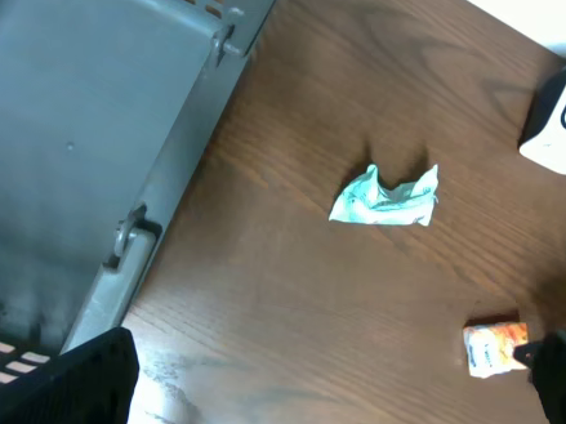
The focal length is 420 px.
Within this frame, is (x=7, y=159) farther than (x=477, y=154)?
No

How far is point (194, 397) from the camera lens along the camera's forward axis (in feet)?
1.491

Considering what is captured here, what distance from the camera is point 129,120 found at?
475mm

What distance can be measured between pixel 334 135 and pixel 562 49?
0.366 m

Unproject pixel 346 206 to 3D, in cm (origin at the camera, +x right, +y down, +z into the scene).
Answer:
(7.4, -0.6, 48.3)

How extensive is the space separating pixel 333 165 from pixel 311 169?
2.7 centimetres

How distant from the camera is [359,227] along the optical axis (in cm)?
49.5

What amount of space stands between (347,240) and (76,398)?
1.390ft

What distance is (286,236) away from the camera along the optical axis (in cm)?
48.4

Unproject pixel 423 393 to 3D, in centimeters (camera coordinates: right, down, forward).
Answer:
(16.6, 21.5, 48.0)

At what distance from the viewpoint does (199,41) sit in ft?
1.622

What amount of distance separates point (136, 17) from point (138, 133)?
0.136m

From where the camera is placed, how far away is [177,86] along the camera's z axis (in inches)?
19.13

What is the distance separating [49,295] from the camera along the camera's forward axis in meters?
0.449

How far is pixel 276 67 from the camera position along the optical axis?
1.665ft

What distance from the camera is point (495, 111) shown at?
535 millimetres

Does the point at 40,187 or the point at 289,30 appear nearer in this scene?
the point at 40,187

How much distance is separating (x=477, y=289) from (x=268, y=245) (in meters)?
0.267

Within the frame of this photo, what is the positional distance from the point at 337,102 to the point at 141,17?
244mm

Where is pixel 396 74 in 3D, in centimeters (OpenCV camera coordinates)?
(14.7, -17.9, 52.5)
